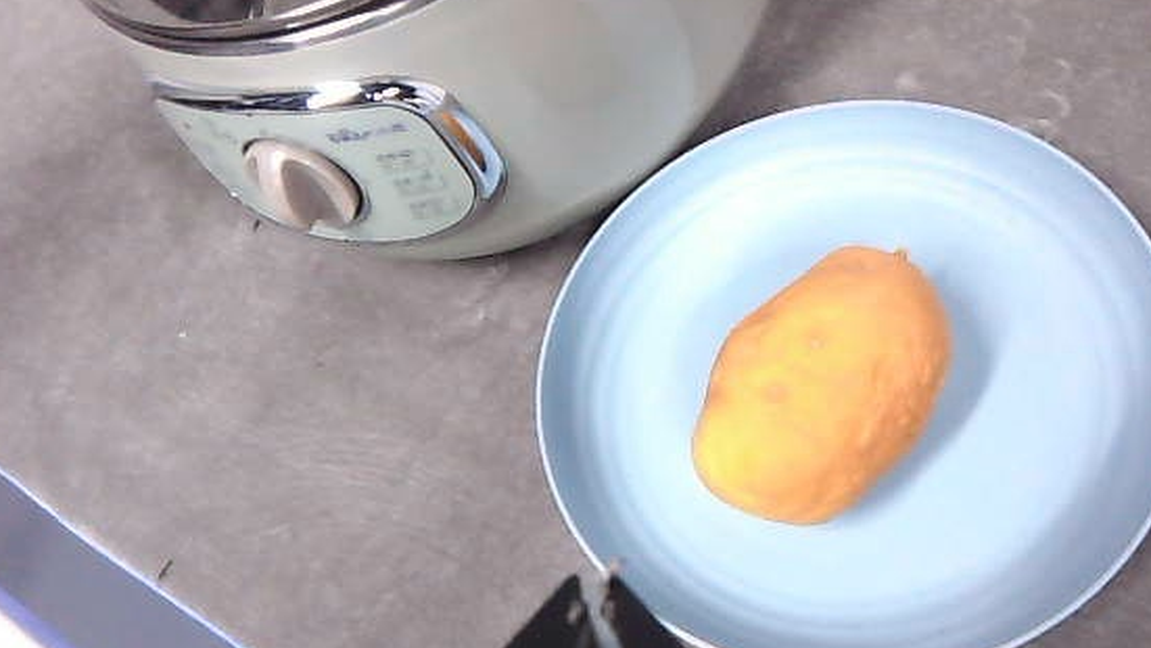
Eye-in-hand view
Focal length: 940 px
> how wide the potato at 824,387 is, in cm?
6.1 cm
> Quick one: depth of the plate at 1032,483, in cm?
29.2 cm
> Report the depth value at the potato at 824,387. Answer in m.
0.266 m
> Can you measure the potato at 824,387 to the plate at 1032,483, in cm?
8.0 cm
